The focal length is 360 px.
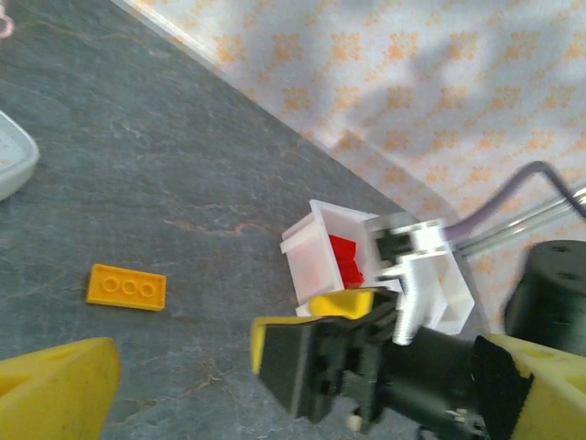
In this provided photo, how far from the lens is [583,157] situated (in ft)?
2.436

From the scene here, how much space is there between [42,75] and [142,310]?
0.892ft

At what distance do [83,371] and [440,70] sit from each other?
0.678 m

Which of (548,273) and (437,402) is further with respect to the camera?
(437,402)

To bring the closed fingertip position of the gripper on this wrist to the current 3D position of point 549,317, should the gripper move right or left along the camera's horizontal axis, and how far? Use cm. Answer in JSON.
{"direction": "right", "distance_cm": 10.9}

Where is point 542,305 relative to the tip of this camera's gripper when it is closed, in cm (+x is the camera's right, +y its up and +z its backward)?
(10.8, -0.2, -5.9)

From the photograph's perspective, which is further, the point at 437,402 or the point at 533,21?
the point at 533,21

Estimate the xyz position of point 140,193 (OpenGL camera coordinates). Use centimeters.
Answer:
(-15.9, 2.9, -38.6)

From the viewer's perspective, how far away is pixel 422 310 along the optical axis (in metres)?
0.223

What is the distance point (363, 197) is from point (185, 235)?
16.75 inches

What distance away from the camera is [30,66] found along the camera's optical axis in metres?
0.373

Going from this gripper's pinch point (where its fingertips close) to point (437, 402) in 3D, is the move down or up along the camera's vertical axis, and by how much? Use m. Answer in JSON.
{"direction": "down", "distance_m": 0.065}

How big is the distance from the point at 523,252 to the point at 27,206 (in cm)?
97.4

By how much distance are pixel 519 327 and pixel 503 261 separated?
85.1 cm

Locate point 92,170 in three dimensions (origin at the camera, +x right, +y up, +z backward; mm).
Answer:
(-198, 50, -362)

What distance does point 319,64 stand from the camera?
607 mm

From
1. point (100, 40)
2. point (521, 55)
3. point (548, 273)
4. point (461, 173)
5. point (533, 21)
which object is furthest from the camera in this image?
point (461, 173)

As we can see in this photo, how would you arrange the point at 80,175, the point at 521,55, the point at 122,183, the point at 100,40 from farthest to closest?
the point at 521,55 → the point at 100,40 → the point at 122,183 → the point at 80,175

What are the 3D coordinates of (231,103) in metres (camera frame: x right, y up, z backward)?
(-0.093, 0.190, -0.581)

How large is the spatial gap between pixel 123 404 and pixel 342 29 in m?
0.569

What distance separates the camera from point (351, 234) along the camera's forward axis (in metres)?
0.521

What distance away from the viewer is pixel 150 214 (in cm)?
38.1

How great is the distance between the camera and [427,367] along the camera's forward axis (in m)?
0.205

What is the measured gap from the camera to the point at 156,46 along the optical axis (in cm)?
52.7

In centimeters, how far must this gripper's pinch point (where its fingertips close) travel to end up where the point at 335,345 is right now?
11.8

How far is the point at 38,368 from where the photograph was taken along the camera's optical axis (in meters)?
0.074

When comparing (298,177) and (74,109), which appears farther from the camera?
(298,177)
